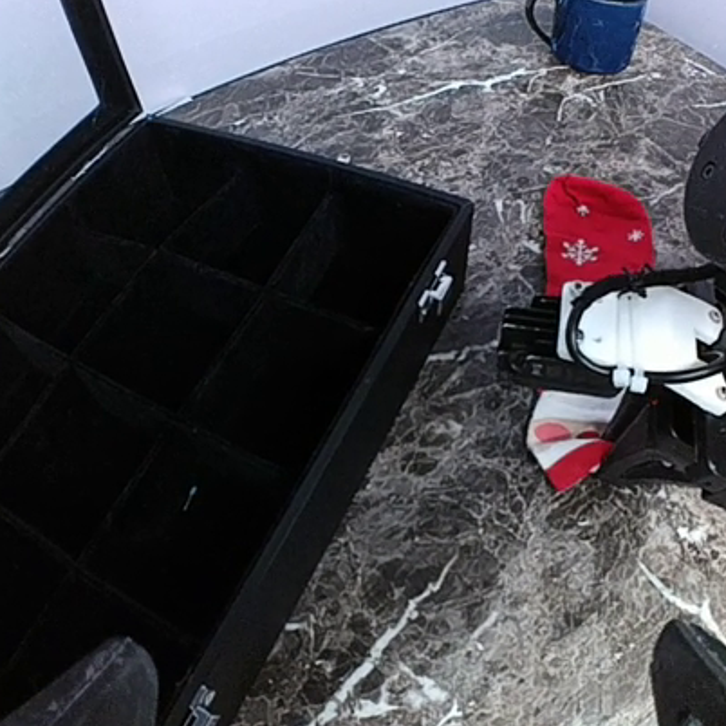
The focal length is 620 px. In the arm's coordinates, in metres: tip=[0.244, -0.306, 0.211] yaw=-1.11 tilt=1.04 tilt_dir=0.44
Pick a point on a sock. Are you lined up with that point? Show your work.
Sock: pixel (596, 224)
Spot straight below the gripper: (394, 711)
Gap right in the image ≈ 0.147 m
Gap up in the image ≈ 0.302 m
Image right, in the arm's axes = (cos(yaw), sin(yaw)) = (cos(-1.11), sin(-1.11)) = (0.445, -0.896)
Image up, in the arm's axes = (-sin(yaw), cos(yaw)) = (0.896, 0.445)
Move = gap right × image right + gap up × image up = 0.147 × (0.445, -0.896) + 0.302 × (0.896, 0.445) = (0.336, 0.003) m
Goal = tip + move = (0.244, -0.306) + (0.336, 0.003) = (0.580, -0.303) m
Length of the move = √(0.336² + 0.003²) = 0.336 m
Lined up (within 0.02 m)? 0.336 ≥ 0.02, so no
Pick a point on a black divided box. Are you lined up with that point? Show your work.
Black divided box: pixel (114, 425)
Spot straight below the gripper: (394, 711)
Gap right in the image ≈ -0.150 m
Gap up in the image ≈ 0.138 m
Image right, in the arm's axes = (cos(yaw), sin(yaw)) = (cos(-1.11), sin(-1.11)) = (0.445, -0.896)
Image up, in the arm's axes = (-sin(yaw), cos(yaw)) = (0.896, 0.445)
Move = gap right × image right + gap up × image up = -0.150 × (0.445, -0.896) + 0.138 × (0.896, 0.445) = (0.057, 0.196) m
Goal = tip + move = (0.244, -0.306) + (0.057, 0.196) = (0.301, -0.110) m
Length of the move = √(0.057² + 0.196²) = 0.204 m
Lined up (within 0.02 m)? 0.204 ≥ 0.02, so no
